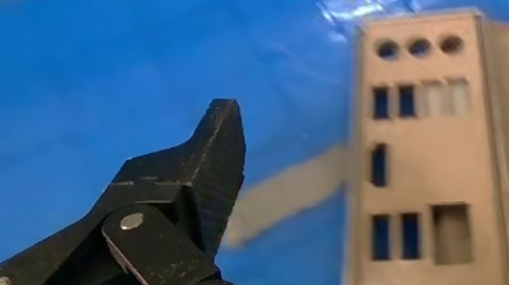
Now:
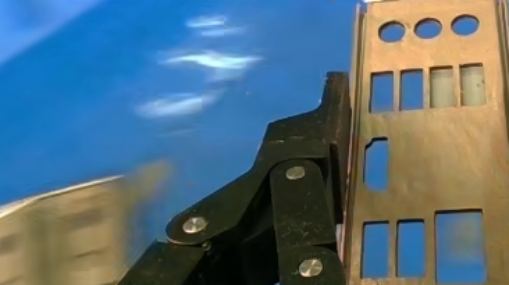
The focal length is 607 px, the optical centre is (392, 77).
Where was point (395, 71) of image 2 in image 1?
moved
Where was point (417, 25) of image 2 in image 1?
moved
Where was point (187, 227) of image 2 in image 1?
on the gripper
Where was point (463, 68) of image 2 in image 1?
moved
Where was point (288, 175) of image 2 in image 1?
on the gripper
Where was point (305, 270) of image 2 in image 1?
on the gripper
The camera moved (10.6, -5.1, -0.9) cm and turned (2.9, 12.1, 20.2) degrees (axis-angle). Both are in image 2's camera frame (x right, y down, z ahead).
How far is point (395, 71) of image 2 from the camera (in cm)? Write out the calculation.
Match in image 1: it moved, so can't triangulate
Estimated depth ≈ 17.4 cm
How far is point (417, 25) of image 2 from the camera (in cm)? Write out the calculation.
Match in image 1: it moved, so can't triangulate
Estimated depth ≈ 18.5 cm
